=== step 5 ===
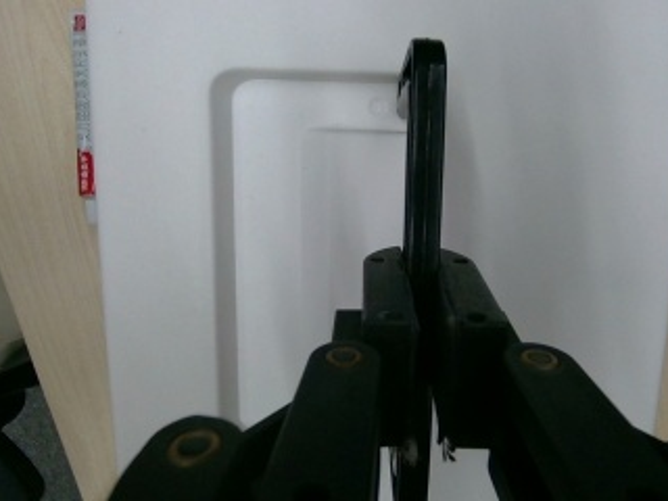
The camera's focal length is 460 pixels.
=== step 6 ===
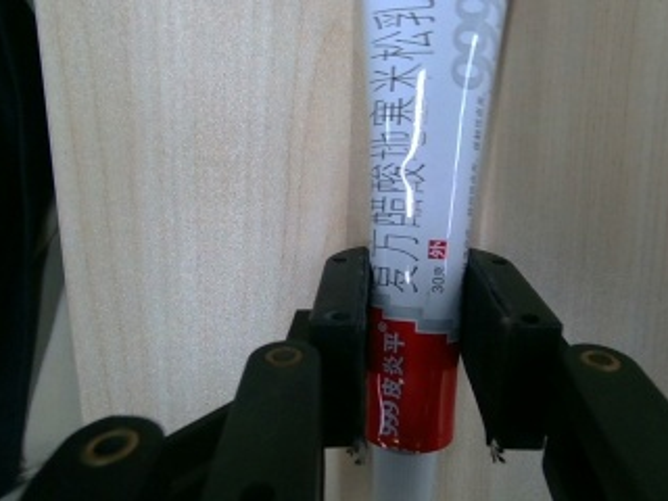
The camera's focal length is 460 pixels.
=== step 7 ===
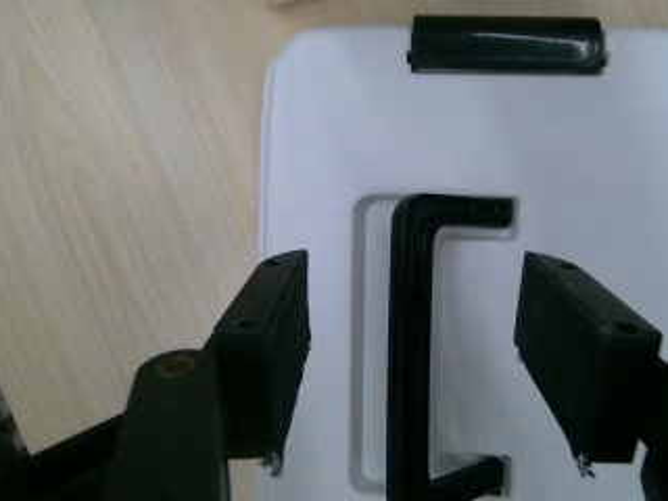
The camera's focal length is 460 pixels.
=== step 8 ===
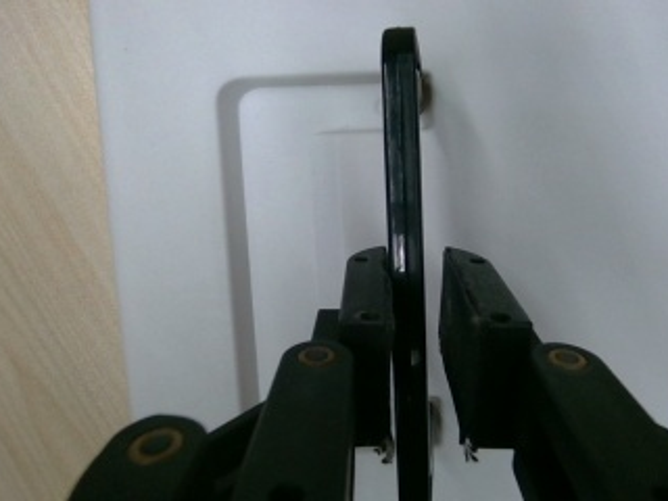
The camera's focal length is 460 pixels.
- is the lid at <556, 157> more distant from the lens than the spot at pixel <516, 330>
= Yep.
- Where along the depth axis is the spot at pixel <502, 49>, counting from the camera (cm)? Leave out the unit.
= 14.7
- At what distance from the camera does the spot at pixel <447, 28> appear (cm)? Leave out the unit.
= 14.6
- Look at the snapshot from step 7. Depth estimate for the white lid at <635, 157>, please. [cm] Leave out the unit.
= 15.5
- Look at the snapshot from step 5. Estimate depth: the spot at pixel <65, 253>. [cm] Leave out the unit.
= 31.6
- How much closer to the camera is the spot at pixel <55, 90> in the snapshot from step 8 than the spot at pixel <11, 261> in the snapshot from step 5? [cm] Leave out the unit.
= 16.1
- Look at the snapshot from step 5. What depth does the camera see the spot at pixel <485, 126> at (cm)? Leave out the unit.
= 15.6
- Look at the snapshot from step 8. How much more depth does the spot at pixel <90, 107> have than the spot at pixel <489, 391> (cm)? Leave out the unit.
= 7.9
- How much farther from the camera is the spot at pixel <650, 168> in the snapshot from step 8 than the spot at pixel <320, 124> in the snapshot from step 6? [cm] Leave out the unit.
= 4.5
